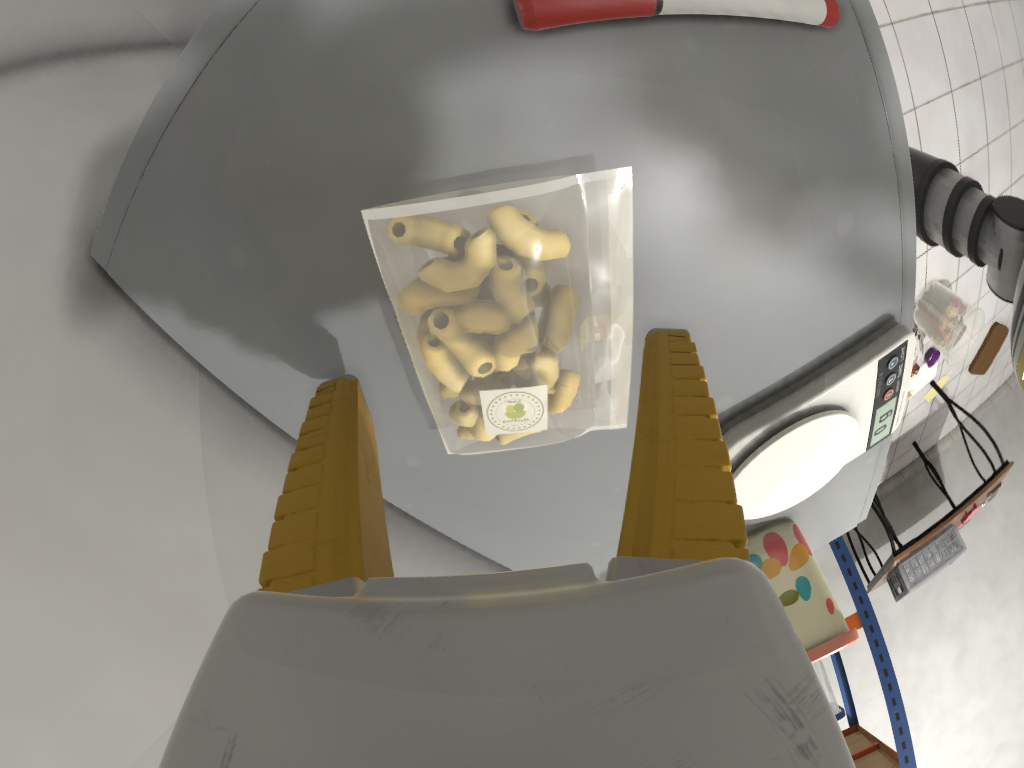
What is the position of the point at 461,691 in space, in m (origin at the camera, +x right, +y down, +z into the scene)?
(-0.006, 0.034, 0.034)

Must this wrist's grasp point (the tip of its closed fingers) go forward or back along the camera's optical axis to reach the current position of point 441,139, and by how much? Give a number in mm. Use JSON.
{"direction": "back", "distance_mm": 38}

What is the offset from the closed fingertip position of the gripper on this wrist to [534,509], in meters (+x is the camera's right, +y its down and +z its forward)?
(0.021, 0.097, 0.125)

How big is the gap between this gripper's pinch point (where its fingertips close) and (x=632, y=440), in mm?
119

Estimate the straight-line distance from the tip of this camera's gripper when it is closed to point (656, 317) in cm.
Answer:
8.4

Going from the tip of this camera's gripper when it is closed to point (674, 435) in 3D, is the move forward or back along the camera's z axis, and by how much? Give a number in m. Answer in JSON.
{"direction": "back", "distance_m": 0.080}

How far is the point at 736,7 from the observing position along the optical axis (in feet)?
0.264

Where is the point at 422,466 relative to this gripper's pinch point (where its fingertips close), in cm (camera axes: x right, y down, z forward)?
(-5.5, 5.6, 8.6)

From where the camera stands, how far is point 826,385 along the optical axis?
19.7 cm

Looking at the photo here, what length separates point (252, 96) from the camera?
4.21 inches

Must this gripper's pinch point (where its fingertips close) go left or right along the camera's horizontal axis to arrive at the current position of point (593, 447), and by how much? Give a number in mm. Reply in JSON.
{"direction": "right", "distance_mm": 56}

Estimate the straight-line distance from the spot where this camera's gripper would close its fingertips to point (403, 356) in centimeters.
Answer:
6.0

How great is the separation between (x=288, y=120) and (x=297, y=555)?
0.511 ft

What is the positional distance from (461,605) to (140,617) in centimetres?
19.2

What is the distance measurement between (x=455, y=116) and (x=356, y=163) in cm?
4.3

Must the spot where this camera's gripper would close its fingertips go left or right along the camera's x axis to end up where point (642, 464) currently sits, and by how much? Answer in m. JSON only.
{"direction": "right", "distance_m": 0.033}

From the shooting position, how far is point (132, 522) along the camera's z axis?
124mm

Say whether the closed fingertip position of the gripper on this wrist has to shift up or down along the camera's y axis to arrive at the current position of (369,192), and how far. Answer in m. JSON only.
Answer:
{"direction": "up", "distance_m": 0.076}

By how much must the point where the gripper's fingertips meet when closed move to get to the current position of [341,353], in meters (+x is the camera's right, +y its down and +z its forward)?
(-0.084, -0.014, 0.025)

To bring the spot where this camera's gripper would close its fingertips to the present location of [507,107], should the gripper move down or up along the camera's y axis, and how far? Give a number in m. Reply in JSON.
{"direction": "up", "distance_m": 0.101}
